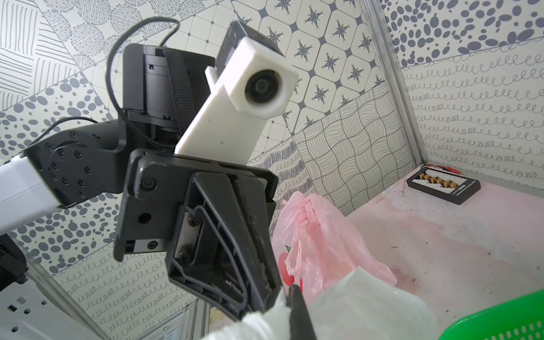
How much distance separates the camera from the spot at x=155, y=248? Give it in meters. Around 0.156 metres
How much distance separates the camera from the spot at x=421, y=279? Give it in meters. Around 0.402 metres
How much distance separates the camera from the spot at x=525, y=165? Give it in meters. Around 0.443 metres
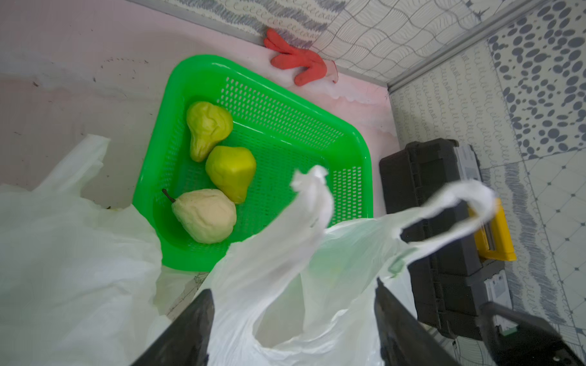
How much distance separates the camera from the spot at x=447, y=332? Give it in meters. Around 0.472 metres
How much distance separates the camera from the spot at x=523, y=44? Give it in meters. Around 0.516 metres
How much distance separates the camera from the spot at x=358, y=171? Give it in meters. Around 0.447 metres
